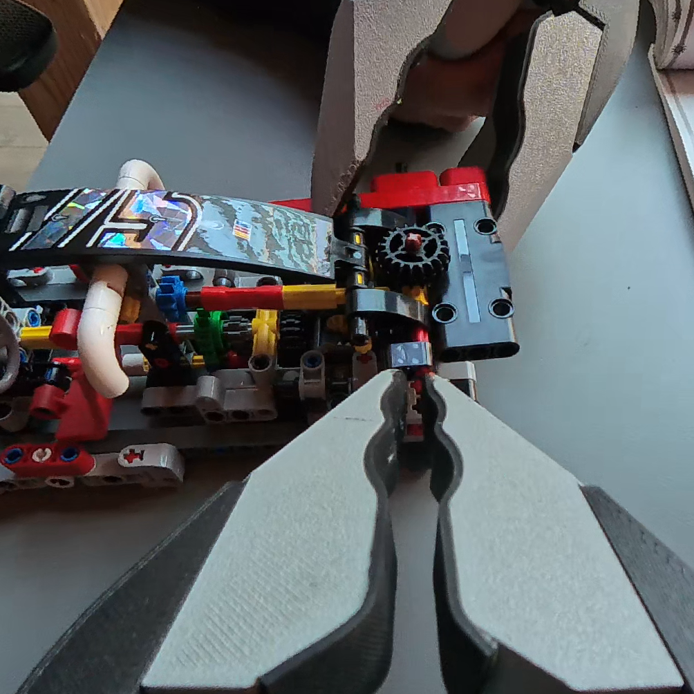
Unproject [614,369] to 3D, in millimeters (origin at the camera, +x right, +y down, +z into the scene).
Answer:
(98, 9, 193)

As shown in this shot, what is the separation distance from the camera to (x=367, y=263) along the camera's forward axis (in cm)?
16.2

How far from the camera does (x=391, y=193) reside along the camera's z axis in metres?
0.19

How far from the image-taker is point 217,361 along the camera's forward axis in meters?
0.19

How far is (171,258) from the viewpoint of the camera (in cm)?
14.7

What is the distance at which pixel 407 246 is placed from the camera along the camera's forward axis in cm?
15.9

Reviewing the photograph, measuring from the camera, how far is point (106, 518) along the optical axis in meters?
0.18

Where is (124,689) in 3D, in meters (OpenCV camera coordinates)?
(-0.025, 0.040, 0.062)

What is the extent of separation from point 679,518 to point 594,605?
0.387 feet

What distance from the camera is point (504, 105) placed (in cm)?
19.6

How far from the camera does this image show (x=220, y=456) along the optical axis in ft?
0.61

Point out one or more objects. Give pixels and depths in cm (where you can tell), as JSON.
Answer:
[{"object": "grey desk", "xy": [614, 357], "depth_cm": 19.6}, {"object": "small dark connector", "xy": [411, 353], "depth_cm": 14.9}, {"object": "brick car", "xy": [153, 314], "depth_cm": 17.0}, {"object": "thin red axle", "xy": [419, 392]}]

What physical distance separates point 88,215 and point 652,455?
0.18m
